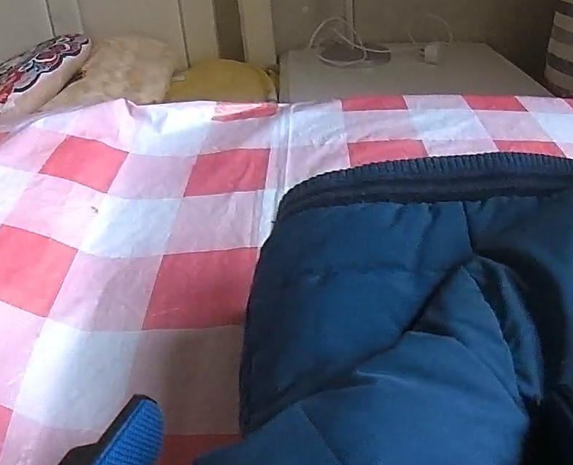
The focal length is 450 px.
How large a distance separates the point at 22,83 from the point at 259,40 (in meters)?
0.525

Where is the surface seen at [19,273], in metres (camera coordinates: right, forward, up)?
(-0.154, 0.226, -0.020)

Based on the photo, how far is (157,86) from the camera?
2.699 feet

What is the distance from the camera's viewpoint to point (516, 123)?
1.132ft

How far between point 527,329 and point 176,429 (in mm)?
142

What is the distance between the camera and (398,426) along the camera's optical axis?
0.082 metres

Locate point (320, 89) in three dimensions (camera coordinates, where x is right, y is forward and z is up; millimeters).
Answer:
(57, 800, 262)

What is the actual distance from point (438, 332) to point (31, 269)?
0.225 meters

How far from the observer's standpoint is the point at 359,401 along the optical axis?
0.289 ft

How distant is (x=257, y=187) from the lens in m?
0.301

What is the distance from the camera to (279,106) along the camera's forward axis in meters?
0.402

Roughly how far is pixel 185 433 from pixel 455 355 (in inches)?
4.89

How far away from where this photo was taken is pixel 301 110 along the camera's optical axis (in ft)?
1.265

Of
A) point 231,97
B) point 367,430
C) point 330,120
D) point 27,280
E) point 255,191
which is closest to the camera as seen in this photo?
point 367,430

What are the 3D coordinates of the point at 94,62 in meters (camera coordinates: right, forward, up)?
(-0.398, 0.818, 0.347)

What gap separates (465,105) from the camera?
0.376 metres

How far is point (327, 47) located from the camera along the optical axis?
0.974 meters

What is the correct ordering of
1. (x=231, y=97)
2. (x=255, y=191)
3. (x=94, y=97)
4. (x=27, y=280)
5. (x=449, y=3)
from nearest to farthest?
(x=27, y=280)
(x=255, y=191)
(x=94, y=97)
(x=231, y=97)
(x=449, y=3)

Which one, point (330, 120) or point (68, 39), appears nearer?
point (330, 120)

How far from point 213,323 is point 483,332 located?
14.4 cm

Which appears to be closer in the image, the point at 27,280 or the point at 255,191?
the point at 27,280

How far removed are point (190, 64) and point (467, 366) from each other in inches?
40.77

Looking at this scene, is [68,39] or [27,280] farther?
[68,39]
